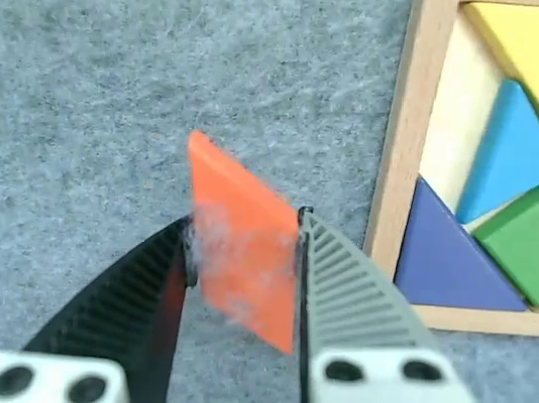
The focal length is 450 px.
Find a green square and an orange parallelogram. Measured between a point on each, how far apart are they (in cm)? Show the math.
Green square: at (513, 236), depth: about 15.2 cm
Orange parallelogram: at (246, 227), depth: about 12.3 cm
Difference across the image: about 9.0 cm
Depth difference = 15.2 - 12.3 = 2.9 cm
Distance = sqrt(difference across the image^2 + depth difference^2) = sqrt(9.0^2 + 2.9^2) = 9.5 cm
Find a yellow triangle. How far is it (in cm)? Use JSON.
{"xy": [513, 29], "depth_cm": 13.2}
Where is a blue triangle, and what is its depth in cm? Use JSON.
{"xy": [511, 161], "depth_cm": 14.5}
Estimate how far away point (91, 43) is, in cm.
14.6
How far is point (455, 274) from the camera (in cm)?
15.9
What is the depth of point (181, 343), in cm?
18.2
